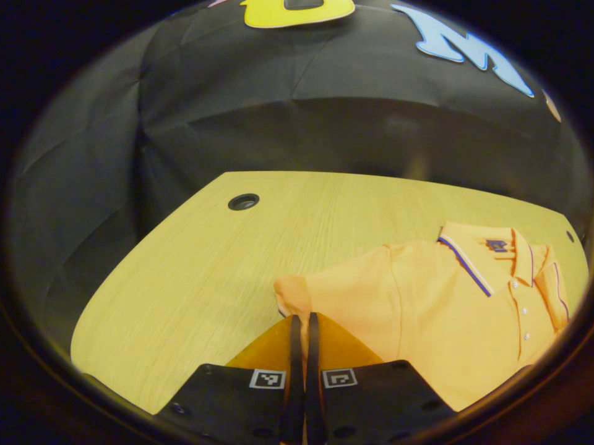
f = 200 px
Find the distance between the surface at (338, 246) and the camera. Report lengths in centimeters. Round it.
22

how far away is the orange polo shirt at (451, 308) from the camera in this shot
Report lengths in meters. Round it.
0.13

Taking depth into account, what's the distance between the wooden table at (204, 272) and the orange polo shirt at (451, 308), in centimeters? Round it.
26

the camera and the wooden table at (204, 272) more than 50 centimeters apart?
no

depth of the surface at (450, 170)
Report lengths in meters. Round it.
0.33

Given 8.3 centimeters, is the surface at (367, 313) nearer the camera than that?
no

